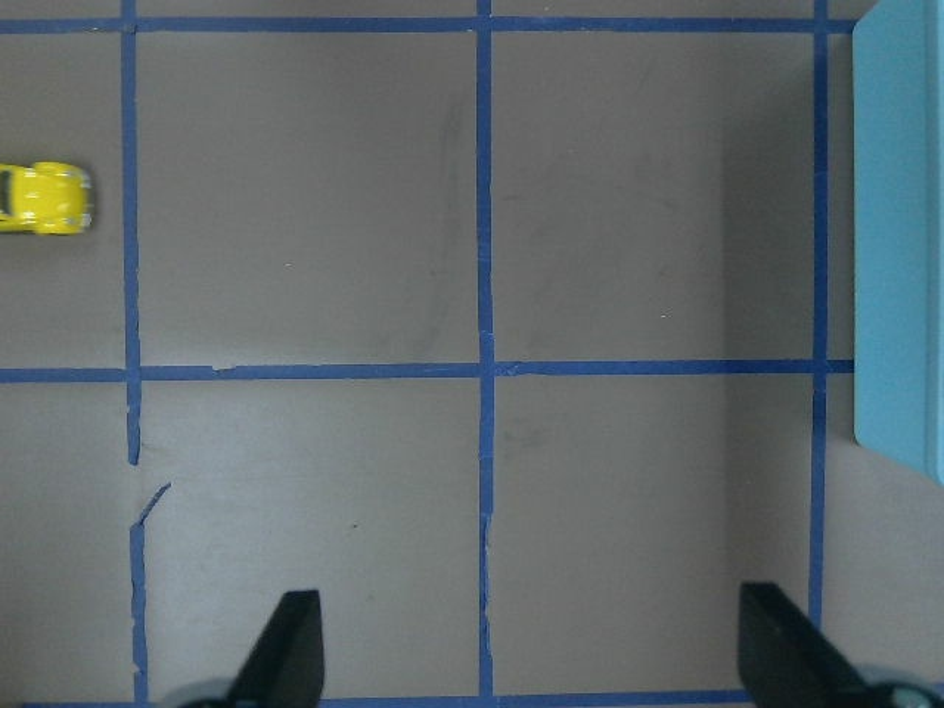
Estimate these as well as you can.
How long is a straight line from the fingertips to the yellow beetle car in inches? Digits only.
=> 18
